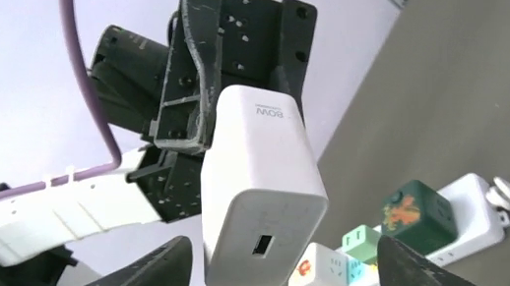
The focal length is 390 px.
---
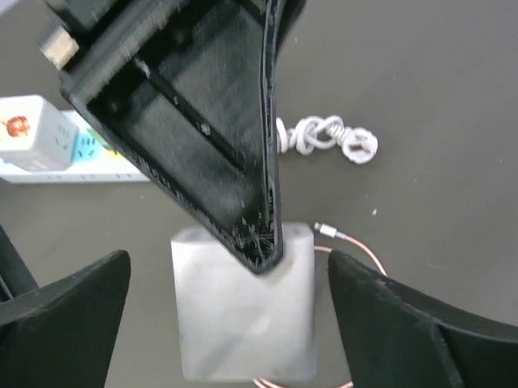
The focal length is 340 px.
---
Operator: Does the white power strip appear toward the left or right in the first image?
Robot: right
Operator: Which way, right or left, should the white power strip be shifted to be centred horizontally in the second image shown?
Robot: right
